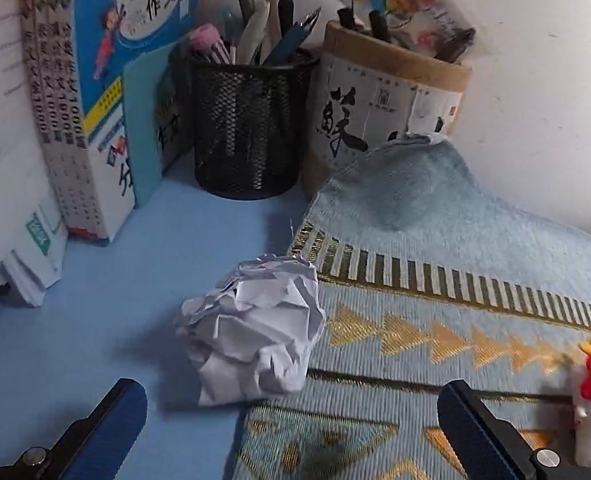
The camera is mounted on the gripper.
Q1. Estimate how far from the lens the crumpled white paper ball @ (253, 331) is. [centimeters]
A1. I'd say 11.5 cm.

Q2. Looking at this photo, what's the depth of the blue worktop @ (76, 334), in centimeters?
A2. The camera is 14.5 cm from the blue worktop @ (76, 334).

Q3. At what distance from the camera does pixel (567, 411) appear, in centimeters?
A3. It's 13.6 cm away.

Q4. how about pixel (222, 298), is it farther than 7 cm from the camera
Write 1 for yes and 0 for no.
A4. 1

